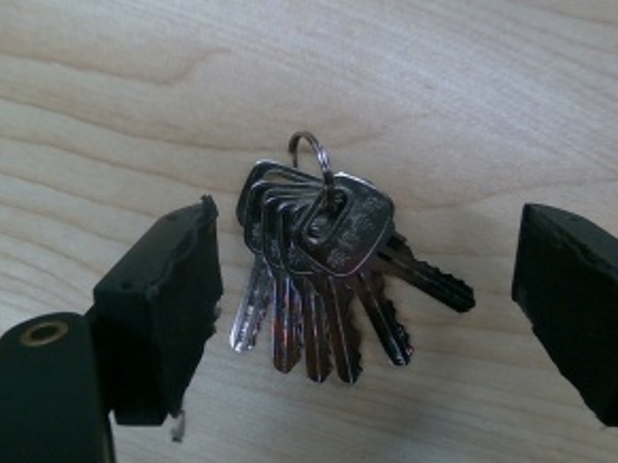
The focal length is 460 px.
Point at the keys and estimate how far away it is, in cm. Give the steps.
Position in the image: (321, 272)
Opposite edges: (237, 349), (393, 208)
Span in the image = sqrt((393 - 237)^2 + (349 - 208)^2) = 210 px
True span: about 5.7 cm
Distance = focal length * true span / span in the image = 460 * 5.7 / 210 = 12.5 cm
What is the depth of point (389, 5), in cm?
11.6
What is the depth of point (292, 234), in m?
0.117
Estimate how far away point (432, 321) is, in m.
0.123
